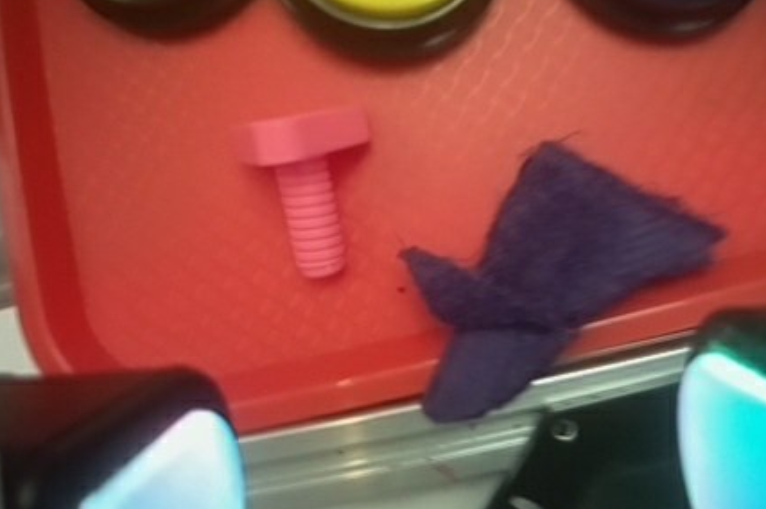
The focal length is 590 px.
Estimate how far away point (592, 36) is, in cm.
22.8
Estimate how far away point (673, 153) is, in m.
0.224
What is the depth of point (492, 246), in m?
0.206
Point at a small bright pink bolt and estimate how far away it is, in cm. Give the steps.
Location: (291, 144)
Edge pixels: (298, 116), (325, 277)
Apparent size = √((325 - 298)² + (277 - 116)²) = 163 px
Actual size ≈ 5.8 cm
Depth = focal length · actual size / apparent size = 590 · 5.8 / 163 = 21.0 cm
